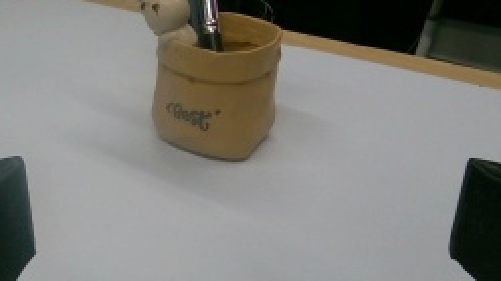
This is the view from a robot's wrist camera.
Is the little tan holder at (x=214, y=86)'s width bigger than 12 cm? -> No.
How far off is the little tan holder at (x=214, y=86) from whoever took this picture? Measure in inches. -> Around 9.9 in.
